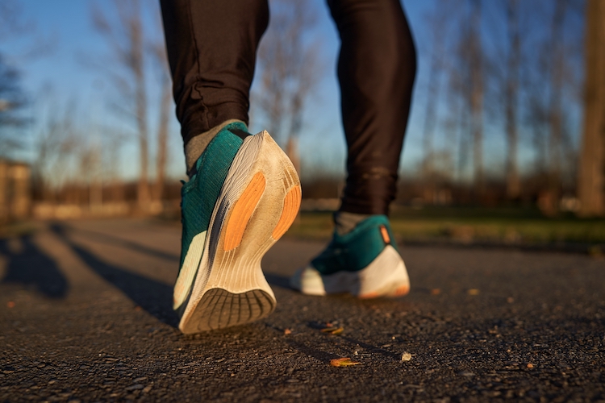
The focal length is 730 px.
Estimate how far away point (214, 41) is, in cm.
94.1
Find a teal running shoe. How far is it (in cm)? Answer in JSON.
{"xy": [231, 229], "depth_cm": 84.1}
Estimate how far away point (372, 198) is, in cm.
121.0
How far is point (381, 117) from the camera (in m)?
1.222
